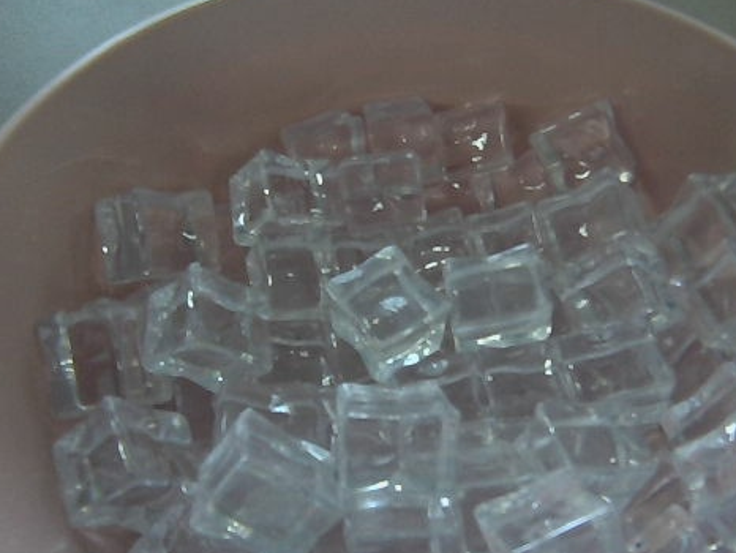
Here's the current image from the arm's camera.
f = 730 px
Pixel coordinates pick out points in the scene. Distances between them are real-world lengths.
Input: Now find how far the spot at pixel (226, 127) is from the spot at pixel (375, 476). No need to be exact. Don't use digits.
Output: thirteen centimetres
Input: Now find how far the spot at pixel (665, 229) is from the spot at pixel (341, 327). No need to be exact. Don't use digits.
Output: eleven centimetres
Input: Now find how far the spot at pixel (84, 43) is from the spot at pixel (127, 7). No need to be exact. Don't use digits.
Output: three centimetres
Input: Can you tell how far the spot at pixel (226, 127) is from the camera? No need to be exact. Don't use digits.
Output: twenty-five centimetres
Input: Please report the distance between the lens and the spot at pixel (341, 327). No need to be exact. Don't use digits.
Output: twenty-two centimetres
Input: What's the front-to-back distance from the spot at pixel (375, 476) to the spot at pixel (692, 182), relative to the camera? No need to be exact. Don't use digits.
Output: five centimetres
Input: If I'm looking through this camera, how far away is the spot at pixel (84, 43)? No need to be exact. Don't use digits.
Output: thirty-six centimetres
